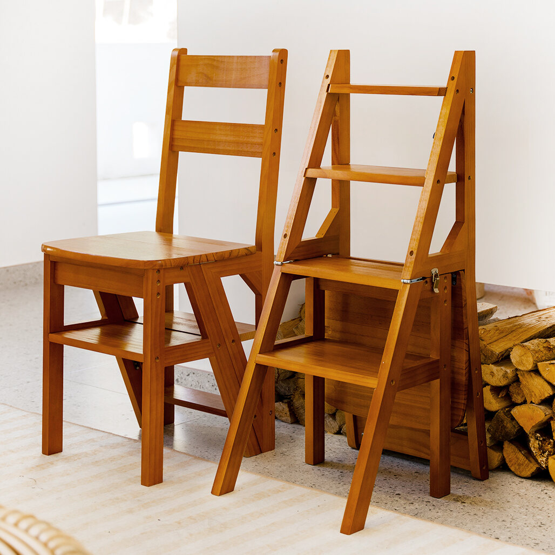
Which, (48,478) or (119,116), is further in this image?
(119,116)

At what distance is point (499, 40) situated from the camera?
2.21 m

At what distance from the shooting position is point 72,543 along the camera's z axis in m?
1.01

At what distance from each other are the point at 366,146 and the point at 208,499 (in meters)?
1.11

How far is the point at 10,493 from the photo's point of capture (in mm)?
2045

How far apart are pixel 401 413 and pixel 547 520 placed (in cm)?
43

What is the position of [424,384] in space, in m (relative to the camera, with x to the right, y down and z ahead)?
(0.37, 0.27, 2.16)

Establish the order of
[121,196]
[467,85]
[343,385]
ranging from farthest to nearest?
[121,196] > [343,385] > [467,85]

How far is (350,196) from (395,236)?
245mm

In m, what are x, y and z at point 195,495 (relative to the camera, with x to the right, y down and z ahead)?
(-0.20, 0.52, 2.05)

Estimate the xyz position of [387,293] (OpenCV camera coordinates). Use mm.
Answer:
(273, 41, 2129)

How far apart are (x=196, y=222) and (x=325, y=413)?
32.0 inches

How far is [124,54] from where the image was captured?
9.62m

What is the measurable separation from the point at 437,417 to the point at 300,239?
0.54 metres

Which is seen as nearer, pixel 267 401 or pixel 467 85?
pixel 467 85

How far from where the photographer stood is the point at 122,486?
6.91 ft

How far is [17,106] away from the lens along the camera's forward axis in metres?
4.63

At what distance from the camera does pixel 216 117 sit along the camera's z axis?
9.29 feet

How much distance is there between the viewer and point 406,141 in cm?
242

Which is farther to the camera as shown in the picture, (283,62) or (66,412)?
(66,412)

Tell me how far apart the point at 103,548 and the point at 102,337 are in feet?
2.00

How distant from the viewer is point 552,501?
2084 mm

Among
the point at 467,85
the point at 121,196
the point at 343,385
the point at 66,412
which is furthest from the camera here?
the point at 121,196
